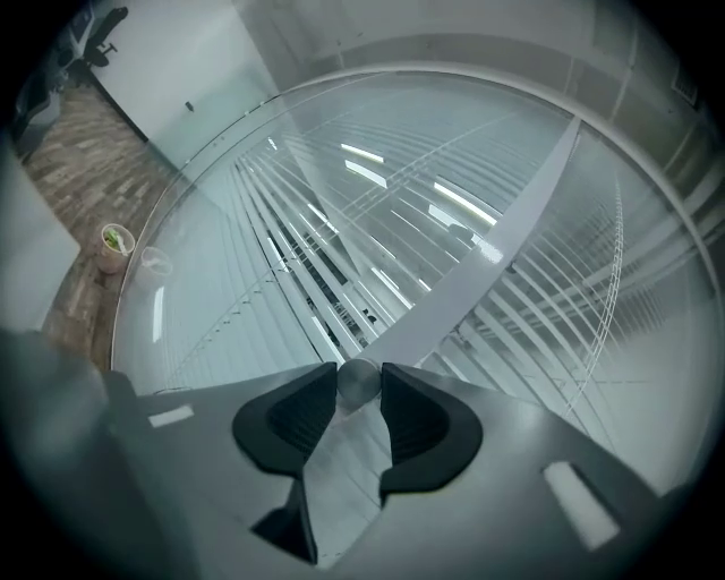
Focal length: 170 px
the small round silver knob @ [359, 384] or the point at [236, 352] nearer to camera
It looks like the small round silver knob @ [359, 384] is nearer.
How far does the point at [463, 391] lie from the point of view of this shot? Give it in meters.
The camera is 0.065 m from the point at [463, 391].
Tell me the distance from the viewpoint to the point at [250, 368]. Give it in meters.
I'd say 0.168 m.
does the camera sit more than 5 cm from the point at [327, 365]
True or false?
True.
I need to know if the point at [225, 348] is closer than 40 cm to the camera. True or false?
True.
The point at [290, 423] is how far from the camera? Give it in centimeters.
It's about 6.1 cm away.
